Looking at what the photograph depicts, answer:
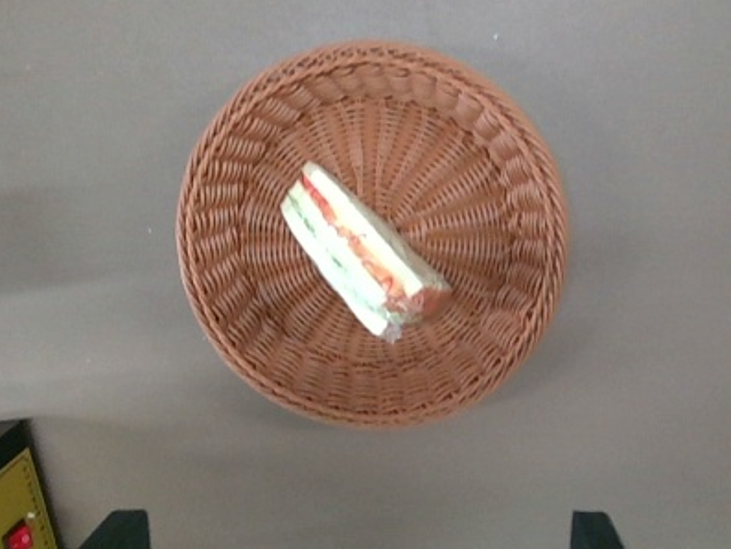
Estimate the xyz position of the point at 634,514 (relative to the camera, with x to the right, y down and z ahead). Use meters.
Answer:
(0.245, 0.219, 0.627)

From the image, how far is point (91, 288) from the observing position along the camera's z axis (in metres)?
0.621

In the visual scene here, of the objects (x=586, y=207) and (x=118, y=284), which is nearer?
(x=586, y=207)

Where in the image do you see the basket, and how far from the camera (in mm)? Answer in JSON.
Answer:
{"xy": [240, 304], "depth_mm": 583}

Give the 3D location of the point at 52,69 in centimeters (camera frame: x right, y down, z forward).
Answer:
(-24.6, -16.2, 58.7)

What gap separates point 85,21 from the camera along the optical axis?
1.895 ft

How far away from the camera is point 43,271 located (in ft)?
2.039

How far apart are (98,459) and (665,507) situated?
1.685 ft

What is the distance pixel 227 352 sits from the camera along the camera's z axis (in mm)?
564

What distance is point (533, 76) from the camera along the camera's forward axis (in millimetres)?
559

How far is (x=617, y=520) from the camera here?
0.629 meters

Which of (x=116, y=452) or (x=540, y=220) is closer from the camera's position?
(x=540, y=220)

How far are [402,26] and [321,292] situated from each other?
0.725ft

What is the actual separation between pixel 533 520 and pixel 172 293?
0.378 m

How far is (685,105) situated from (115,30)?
1.490 ft

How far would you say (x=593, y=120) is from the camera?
0.562 m

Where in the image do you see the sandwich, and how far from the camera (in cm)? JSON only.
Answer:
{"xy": [363, 253], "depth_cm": 50.0}

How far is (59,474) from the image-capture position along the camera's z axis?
2.161 feet

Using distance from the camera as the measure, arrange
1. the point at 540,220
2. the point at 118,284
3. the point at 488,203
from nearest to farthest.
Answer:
1. the point at 540,220
2. the point at 488,203
3. the point at 118,284
